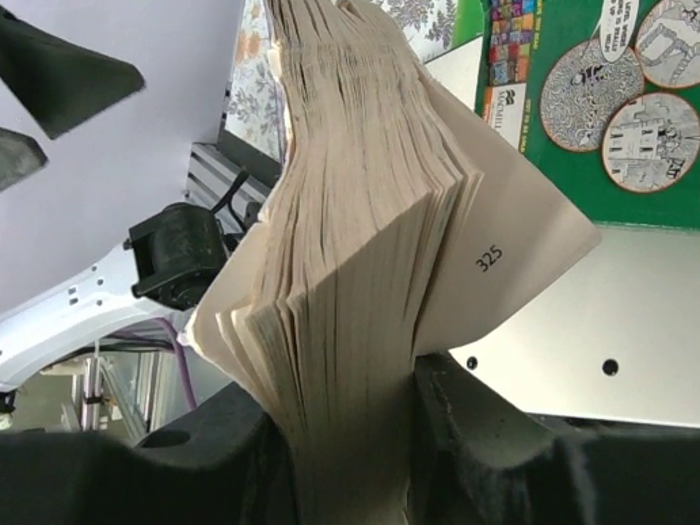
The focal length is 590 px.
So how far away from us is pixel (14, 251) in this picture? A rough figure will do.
The depth is 739 millimeters.
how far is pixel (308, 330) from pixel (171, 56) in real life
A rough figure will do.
Straight line: 739 millimeters.
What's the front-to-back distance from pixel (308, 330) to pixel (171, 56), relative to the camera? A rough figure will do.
Roughly 650 millimeters.
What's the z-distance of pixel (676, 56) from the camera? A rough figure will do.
Roughly 250 millimeters from the viewpoint.
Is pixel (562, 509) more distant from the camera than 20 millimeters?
Yes.
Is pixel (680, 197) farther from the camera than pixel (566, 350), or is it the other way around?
Looks like pixel (566, 350).
